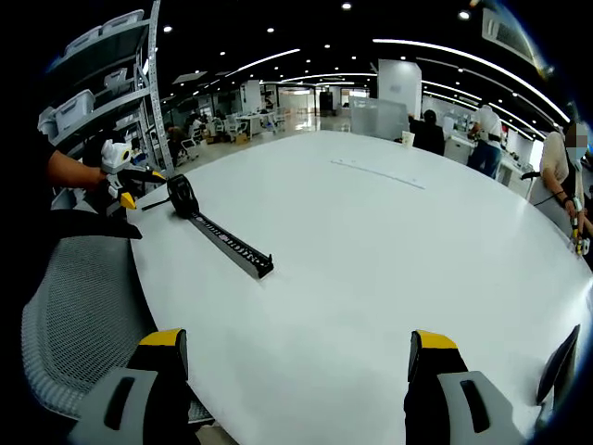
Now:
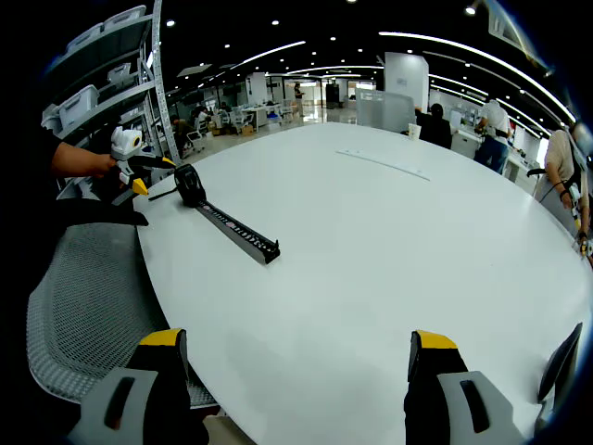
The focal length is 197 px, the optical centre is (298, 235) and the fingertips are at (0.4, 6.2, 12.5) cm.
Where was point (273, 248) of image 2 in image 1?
[267, 262]
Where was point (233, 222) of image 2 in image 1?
[225, 235]
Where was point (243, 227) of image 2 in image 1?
[236, 240]
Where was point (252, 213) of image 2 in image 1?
[247, 226]
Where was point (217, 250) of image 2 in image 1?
[210, 264]
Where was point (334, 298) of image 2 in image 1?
[329, 309]
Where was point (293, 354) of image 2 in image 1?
[289, 361]
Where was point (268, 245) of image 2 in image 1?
[261, 259]
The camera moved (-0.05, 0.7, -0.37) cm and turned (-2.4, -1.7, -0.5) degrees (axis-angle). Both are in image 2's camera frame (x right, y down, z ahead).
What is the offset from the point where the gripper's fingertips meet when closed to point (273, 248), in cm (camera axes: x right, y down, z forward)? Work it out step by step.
In image 1: (267, 262)
Lens distortion: small
Corrected for the turn = (267, 262) rotated by (2.4, 1.7, 0.5) degrees = (273, 253)
Parallax in y = 253 - 248 = 5 px, too small to triangulate
Estimated depth: about 24.5 cm
Right of the camera = (x - centre x) * depth / focal length = (273 - 298) * 24.5 / 197 = -3.1 cm
Down from the camera = (y - centre y) * depth / focal length = (248 - 235) * 24.5 / 197 = 1.6 cm
From the fingertips = (right, down, depth) - fingertips = (-3.1, 1.6, 24.5) - (0.4, 6.2, 12.5) = (-3.5, -4.6, 12.0) cm
Would closing now pinch that exact spot? no
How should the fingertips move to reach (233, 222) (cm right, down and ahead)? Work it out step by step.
In image 1: (225, 235)
Lens distortion: small
Corrected for the turn = (225, 235) rotated by (2.4, 1.7, 0.5) degrees = (232, 226)
Parallax in y = 226 - 222 = 4 px, too small to triangulate
Estimated depth: about 30.2 cm
Right of the camera: about -10.5 cm
Down from the camera: about -2.1 cm
From the fingertips = (right, down, depth) - fingertips = (-10.5, -2.1, 30.2) - (0.4, 6.2, 12.5) = (-10.9, -8.3, 17.7) cm
Would closing now pinch that exact spot? no
